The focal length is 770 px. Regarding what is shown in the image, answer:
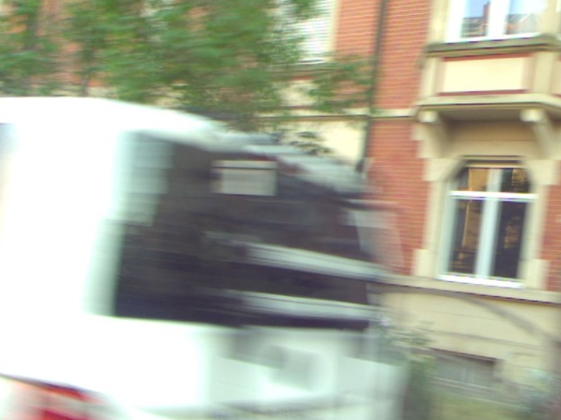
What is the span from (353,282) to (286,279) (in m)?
0.31

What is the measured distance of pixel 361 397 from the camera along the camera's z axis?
294 cm

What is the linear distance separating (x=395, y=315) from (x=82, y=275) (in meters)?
1.22

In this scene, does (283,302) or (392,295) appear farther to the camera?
(392,295)

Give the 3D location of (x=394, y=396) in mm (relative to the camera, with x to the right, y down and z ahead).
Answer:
(493, 778, 3279)

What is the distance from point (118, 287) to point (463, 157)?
10.9 meters

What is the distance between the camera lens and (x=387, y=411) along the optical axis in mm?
3234

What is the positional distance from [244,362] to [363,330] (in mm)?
649

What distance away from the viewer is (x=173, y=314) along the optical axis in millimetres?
2394

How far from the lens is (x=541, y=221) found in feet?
37.2

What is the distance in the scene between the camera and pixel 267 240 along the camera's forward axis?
8.43 feet

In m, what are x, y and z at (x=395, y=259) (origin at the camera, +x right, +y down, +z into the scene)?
(0.43, 0.17, 2.85)

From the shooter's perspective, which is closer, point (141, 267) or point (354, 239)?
point (141, 267)

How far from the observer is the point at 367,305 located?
2885 millimetres

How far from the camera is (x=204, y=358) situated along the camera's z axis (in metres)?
2.37

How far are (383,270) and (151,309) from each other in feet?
3.47

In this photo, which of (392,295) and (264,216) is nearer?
(264,216)

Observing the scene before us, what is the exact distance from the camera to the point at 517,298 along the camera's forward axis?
1129 centimetres

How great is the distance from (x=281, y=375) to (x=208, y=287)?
40 centimetres

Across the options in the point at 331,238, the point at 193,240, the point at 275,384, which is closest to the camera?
the point at 193,240

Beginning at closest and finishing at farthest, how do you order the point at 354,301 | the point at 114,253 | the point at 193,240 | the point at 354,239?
the point at 114,253 < the point at 193,240 < the point at 354,239 < the point at 354,301

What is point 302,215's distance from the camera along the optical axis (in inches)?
122

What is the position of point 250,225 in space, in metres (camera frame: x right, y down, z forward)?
(-0.08, 0.05, 2.42)
